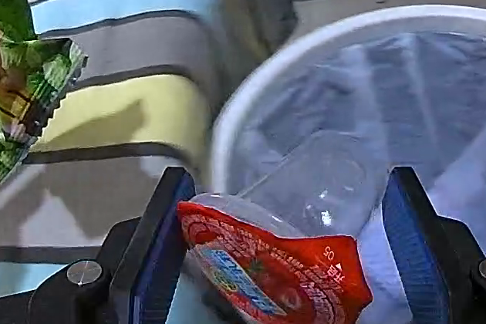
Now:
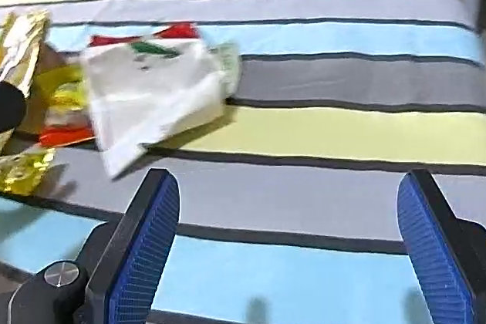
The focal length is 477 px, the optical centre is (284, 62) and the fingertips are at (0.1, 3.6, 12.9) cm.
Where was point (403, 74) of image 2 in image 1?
[95, 43]
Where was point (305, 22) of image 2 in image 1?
[30, 6]
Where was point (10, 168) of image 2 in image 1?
out of view
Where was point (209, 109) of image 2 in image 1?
out of view
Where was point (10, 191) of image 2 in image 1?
out of view
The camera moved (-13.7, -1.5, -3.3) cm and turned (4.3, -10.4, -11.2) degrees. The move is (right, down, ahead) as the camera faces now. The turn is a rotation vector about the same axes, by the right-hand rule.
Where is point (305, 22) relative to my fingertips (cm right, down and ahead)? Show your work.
Same point in image 1: (30, 6)
Lens distortion: too large to triangulate
Depth by eye ≈ 38.1 cm
Right of the camera = (x - centre x) × depth / focal length = (305 - 284) × 38.1 / 477 = 1.7 cm
Down from the camera = (y - centre y) × depth / focal length = (22 - 62) × 38.1 / 477 = -3.2 cm
Offset = (right, down, depth) - fingertips = (1.7, -3.2, 38.1) - (0.1, 3.6, 12.9) = (1.6, -6.8, 25.2) cm
Between the fingers? no
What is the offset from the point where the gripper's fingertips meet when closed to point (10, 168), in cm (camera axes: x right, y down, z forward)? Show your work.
Same point in image 1: out of view, so can't triangulate
Depth by eye ≈ 24.2 cm
Right of the camera ≈ -16.1 cm
Down from the camera ≈ 6.2 cm
Offset = (right, down, depth) - fingertips = (-16.1, 6.2, 24.2) - (0.1, 3.6, 12.9) = (-16.2, 2.6, 11.3) cm
Between the fingers? no
